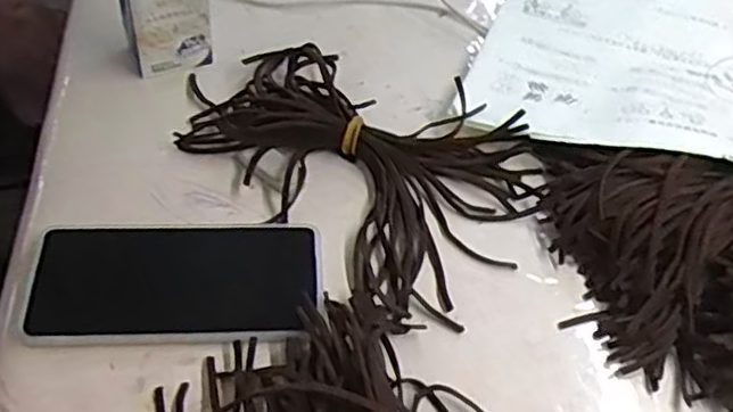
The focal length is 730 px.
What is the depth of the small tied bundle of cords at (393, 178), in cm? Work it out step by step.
Edge pixels: (263, 54), (514, 269)
Physical size: about 22.4 cm
Size in the image = sqrt((514 - 263)^2 + (269 - 54)^2) = 330 px
Distance from the camera = focal length * physical size / size in the image = 730 * 22.4 / 330 = 49.6 cm
